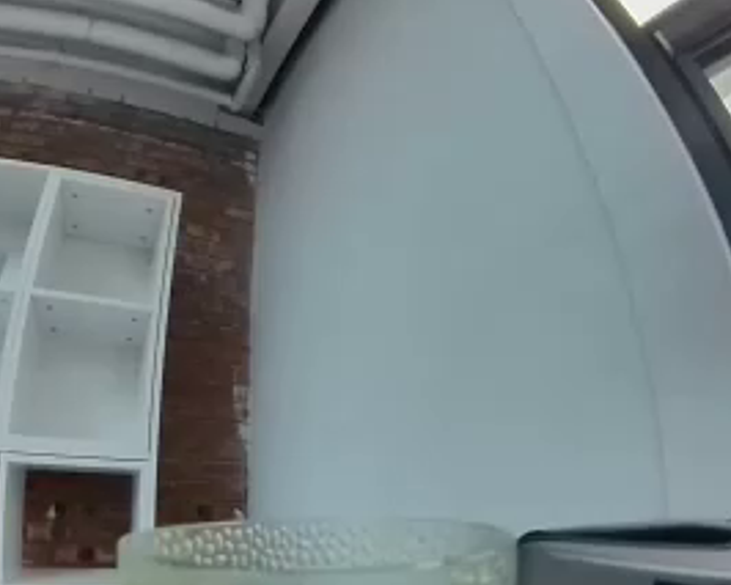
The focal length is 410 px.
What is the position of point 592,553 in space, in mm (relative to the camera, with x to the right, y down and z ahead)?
(76, 78, 107)

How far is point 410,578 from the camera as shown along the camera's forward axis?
55 mm

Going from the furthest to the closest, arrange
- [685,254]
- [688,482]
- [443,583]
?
[685,254]
[688,482]
[443,583]

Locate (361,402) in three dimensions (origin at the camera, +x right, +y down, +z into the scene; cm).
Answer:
(-0.6, 19.4, 72.4)

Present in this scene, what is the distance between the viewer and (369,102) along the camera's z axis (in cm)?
98.5

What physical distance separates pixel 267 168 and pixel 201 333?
2.180 ft

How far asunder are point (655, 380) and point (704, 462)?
88mm

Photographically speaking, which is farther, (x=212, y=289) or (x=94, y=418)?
(x=212, y=289)

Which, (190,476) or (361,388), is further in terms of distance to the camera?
(190,476)

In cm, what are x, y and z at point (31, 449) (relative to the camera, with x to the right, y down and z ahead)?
(-60.0, 24.5, 56.8)

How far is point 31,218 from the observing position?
0.913 metres

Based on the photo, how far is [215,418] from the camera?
1097 mm

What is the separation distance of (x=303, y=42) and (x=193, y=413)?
1.404m

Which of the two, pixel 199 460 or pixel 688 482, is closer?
pixel 688 482

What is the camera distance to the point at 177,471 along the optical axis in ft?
3.162

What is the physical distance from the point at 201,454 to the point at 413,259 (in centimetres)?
78.8

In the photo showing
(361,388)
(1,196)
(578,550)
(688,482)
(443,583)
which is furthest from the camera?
(1,196)

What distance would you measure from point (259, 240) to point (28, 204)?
27.66 inches

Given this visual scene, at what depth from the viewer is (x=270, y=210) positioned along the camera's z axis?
4.502ft

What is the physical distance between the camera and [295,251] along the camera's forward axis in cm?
112.7

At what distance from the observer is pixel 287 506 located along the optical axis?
840 mm

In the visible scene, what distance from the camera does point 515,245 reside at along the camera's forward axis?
553 mm

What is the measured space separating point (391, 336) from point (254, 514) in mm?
673
